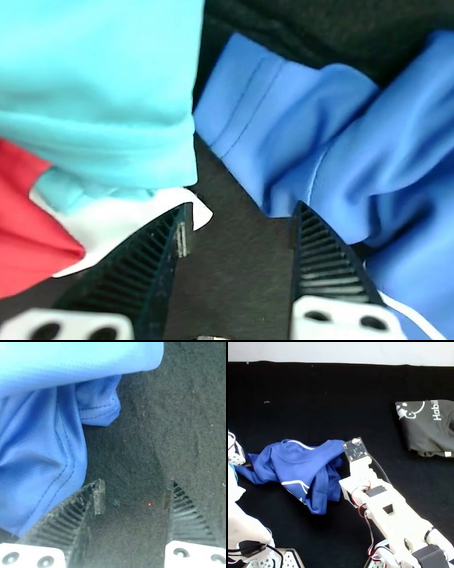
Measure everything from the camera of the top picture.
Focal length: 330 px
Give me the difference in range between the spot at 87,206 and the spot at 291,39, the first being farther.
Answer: The spot at 87,206 is 2.7 centimeters farther back.
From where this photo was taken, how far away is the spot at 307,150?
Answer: The spot at 307,150 sits about 15.6 centimeters away.
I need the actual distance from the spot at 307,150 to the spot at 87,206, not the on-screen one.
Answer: Around 11.1 centimeters.
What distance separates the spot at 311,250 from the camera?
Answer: That's 10.1 centimeters.
